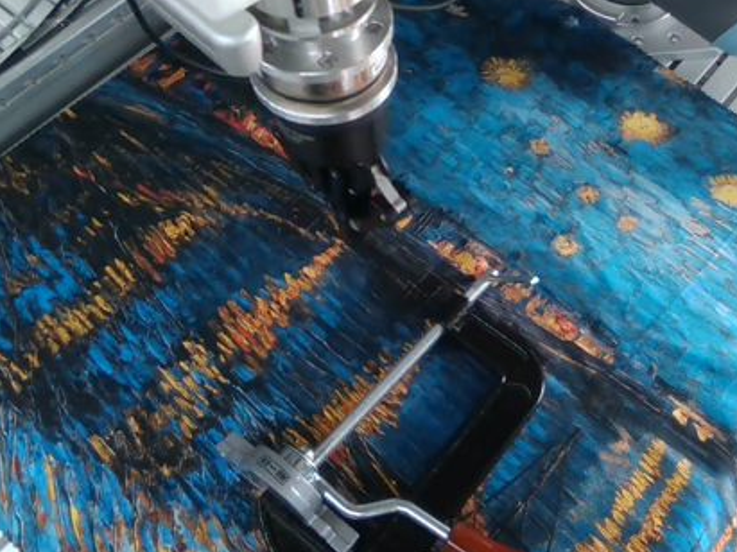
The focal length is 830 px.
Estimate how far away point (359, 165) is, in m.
0.539
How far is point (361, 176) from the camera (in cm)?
54.4
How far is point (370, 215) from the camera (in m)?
0.572
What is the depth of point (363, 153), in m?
0.528
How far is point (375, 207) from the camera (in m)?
0.562
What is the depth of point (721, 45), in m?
0.909
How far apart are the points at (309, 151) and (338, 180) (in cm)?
4.2
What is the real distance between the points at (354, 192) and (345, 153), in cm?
5.6
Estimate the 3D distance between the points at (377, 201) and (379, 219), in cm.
1.2
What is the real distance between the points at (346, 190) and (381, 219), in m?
0.037
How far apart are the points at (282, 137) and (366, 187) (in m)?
0.064
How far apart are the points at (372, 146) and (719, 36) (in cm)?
52.7
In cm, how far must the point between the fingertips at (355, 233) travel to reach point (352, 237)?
1.5
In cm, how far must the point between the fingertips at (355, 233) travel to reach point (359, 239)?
2.0
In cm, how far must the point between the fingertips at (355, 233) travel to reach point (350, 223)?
3.0
